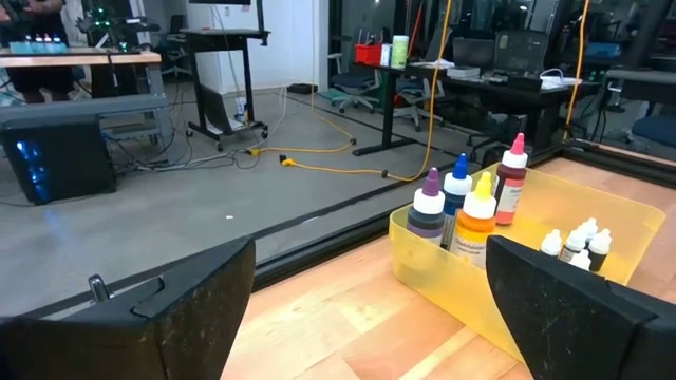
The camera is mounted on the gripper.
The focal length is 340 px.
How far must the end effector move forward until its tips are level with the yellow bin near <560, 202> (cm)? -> 31.3cm more.
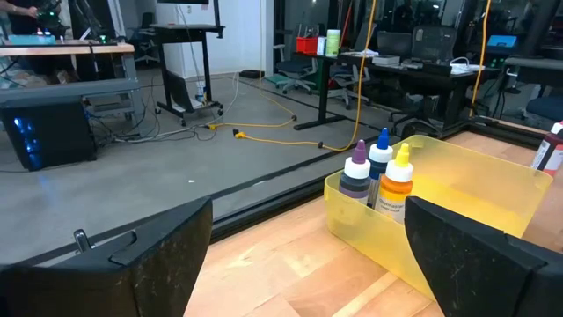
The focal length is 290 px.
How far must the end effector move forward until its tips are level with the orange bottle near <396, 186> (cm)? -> 17.8cm more.
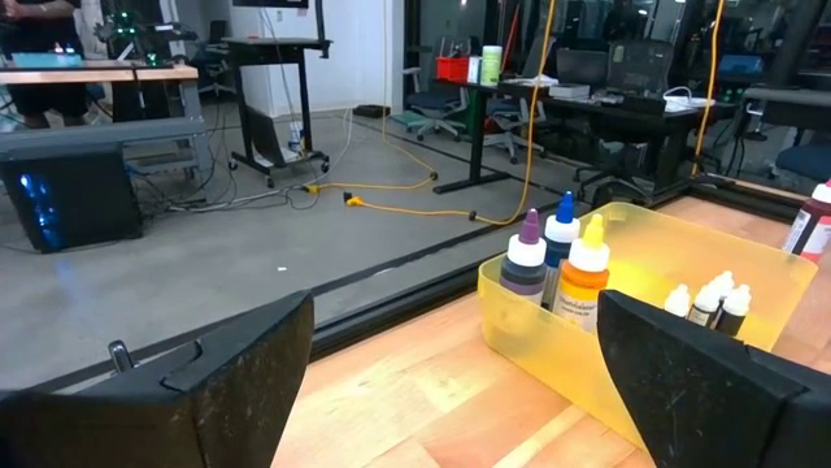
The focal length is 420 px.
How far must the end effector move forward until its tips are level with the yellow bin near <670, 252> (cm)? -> 32.5cm more.
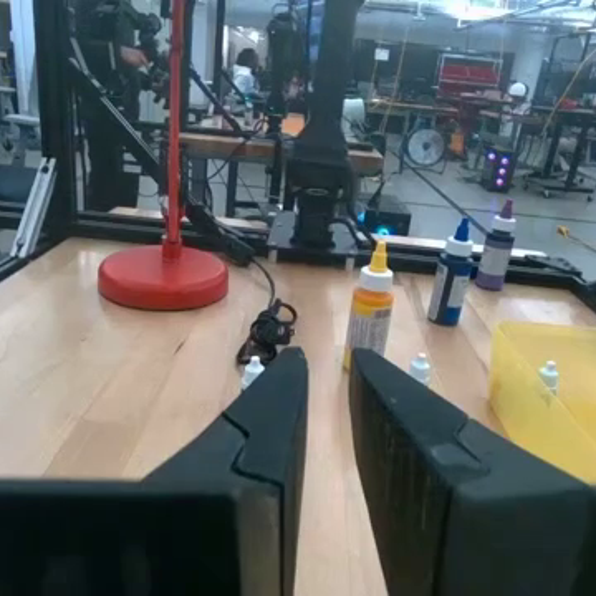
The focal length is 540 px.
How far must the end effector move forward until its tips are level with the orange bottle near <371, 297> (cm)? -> 32.7cm more.
